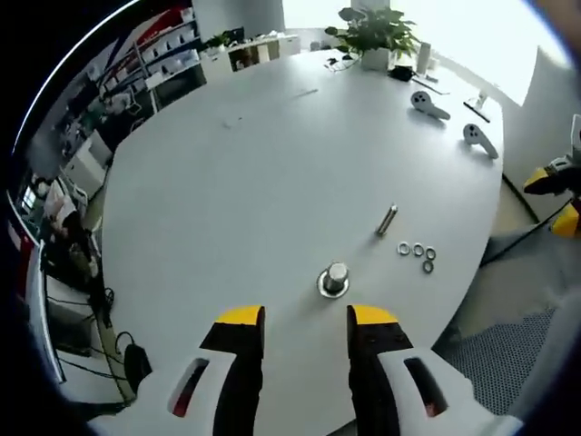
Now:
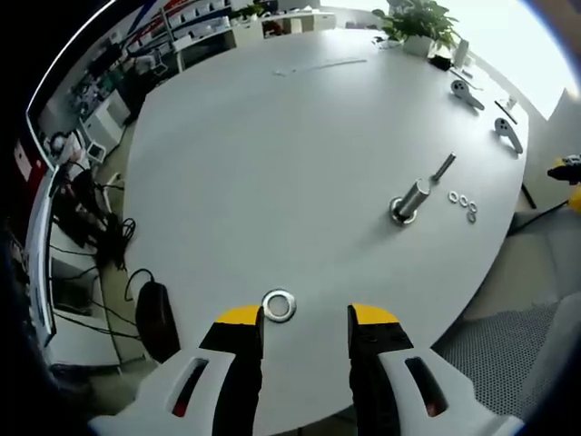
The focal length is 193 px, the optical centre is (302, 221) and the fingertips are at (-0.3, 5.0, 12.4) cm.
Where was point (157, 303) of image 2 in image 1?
[139, 362]
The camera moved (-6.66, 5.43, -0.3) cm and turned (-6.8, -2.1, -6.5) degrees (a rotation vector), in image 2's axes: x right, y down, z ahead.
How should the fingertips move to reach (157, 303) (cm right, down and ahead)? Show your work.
Same point in image 1: (139, 362)
Lens distortion: too large to triangulate
Estimated depth ~ 16.8 cm
Right of the camera ~ -17.7 cm
Down from the camera ~ 10.0 cm
From the fingertips = (right, down, depth) - fingertips = (-17.7, 10.0, 16.8) - (-0.3, 5.0, 12.4) = (-17.4, 5.0, 4.4) cm
Between the fingers? no
